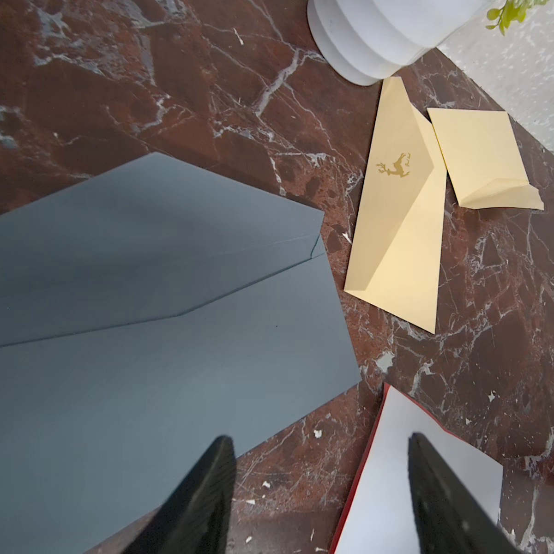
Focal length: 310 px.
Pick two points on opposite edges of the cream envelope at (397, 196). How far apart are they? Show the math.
Physical size ≈ 19.9 cm
Endpoints: (389, 311), (406, 93)
Size in the image = √((406 - 389)² + (311 - 93)²) = 219 px
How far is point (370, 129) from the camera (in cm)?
29.6
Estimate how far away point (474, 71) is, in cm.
44.7
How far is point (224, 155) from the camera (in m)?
0.206
